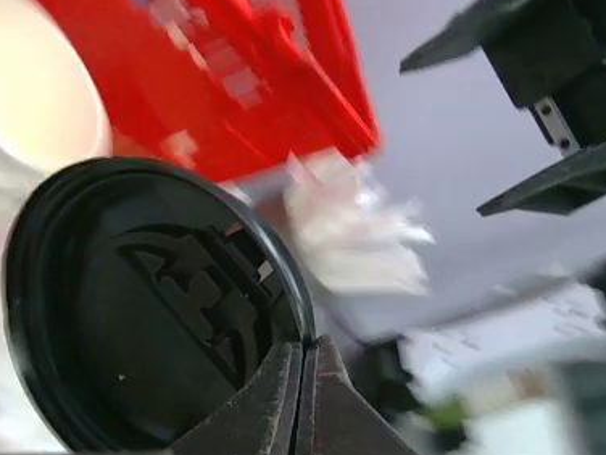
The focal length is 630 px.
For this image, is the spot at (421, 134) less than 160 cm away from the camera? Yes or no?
yes
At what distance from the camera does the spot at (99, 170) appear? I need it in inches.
6.2 in.
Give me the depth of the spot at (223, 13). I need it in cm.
Roughly 33.2 cm.
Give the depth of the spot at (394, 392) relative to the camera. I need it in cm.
The camera is 60.9 cm from the spot at (394, 392).
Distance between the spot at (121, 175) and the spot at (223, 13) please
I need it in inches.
Estimated: 7.8 in.
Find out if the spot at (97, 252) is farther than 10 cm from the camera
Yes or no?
yes
